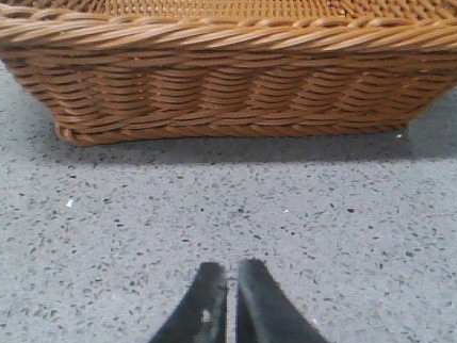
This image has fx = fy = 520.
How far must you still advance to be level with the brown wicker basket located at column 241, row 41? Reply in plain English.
9.9 cm ahead.

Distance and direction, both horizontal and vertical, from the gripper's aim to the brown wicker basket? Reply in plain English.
0.6 cm right and 5.0 cm up, roughly.

